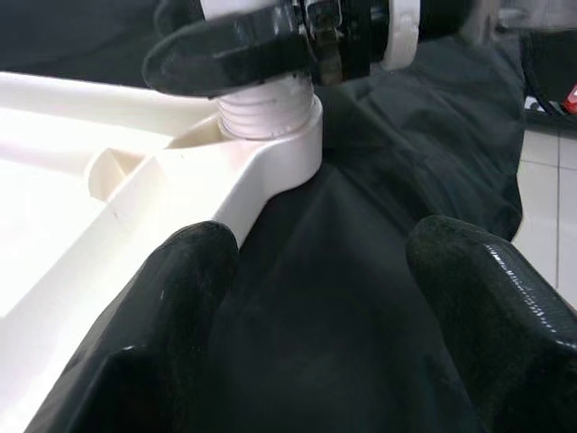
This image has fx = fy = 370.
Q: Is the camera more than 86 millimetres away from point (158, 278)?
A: no
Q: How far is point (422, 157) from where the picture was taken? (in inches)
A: approx. 9.0 inches
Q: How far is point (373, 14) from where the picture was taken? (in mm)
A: approx. 130 millimetres
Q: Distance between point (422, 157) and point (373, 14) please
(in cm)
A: approx. 11.8 centimetres
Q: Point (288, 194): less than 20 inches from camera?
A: yes
